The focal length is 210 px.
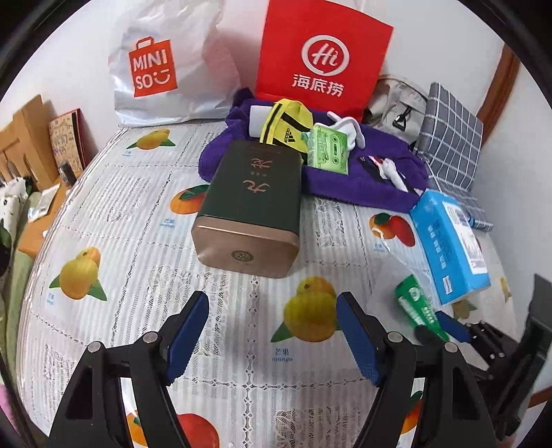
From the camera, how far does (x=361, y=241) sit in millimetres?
239

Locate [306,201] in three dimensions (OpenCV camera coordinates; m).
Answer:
(0.042, -0.048, 0.259)

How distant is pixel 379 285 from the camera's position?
8.24 inches

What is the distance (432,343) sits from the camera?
15.0 cm

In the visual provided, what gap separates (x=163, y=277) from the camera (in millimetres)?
177

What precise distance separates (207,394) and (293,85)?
18.06 inches

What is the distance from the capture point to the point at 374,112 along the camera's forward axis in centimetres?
36.3

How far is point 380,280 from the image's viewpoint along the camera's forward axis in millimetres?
214

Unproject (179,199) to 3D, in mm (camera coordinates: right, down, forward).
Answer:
(-109, -47, 230)

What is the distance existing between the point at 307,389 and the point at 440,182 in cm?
49.1

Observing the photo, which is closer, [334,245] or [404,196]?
[334,245]

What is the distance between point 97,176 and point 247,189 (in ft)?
0.86

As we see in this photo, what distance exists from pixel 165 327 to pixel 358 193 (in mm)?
254

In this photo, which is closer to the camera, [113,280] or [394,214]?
[113,280]

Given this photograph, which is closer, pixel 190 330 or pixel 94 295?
pixel 190 330

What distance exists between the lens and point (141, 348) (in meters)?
0.06

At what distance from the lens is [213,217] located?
14.7 centimetres
